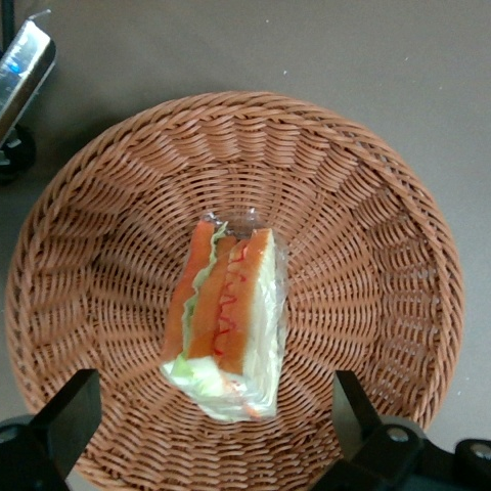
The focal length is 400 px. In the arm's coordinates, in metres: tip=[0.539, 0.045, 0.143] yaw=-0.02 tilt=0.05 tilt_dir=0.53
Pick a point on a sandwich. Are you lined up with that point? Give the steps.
Sandwich: pixel (223, 318)
Spot straight below the gripper: (220, 370)
Offset right in the picture ≈ 0.002 m
Offset up in the picture ≈ 0.016 m
Picture right, in the arm's axes = (cos(yaw), sin(yaw)) = (cos(-0.02), sin(-0.02)) = (1.000, -0.020)
Picture up, in the arm's axes = (-sin(yaw), cos(yaw)) = (0.020, 1.000)
Move = offset right × picture right + offset up × picture up = 0.002 × (1.000, -0.020) + 0.016 × (0.020, 1.000) = (0.002, 0.016) m
Target = tip + move = (0.539, 0.045) + (0.002, 0.016) = (0.541, 0.061) m
Distance to move = √(0.002² + 0.016²) = 0.016 m
Lined up (within 0.02 m)? 0.016 < 0.02, so yes
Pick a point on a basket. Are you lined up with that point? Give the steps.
Basket: pixel (359, 205)
Spot straight below the gripper: (220, 370)
Offset right in the picture ≈ 0.096 m
Offset up in the picture ≈ 0.067 m
Picture right, in the arm's axes = (cos(yaw), sin(yaw)) = (cos(-0.02), sin(-0.02)) = (1.000, -0.020)
Picture up, in the arm's axes = (-sin(yaw), cos(yaw)) = (0.020, 1.000)
Move = offset right × picture right + offset up × picture up = 0.096 × (1.000, -0.020) + 0.067 × (0.020, 1.000) = (0.097, 0.065) m
Target = tip + move = (0.539, 0.045) + (0.097, 0.065) = (0.636, 0.110) m
Distance to move = √(0.097² + 0.065²) = 0.117 m
Lined up (within 0.02 m)? 0.117 ≥ 0.02, so no
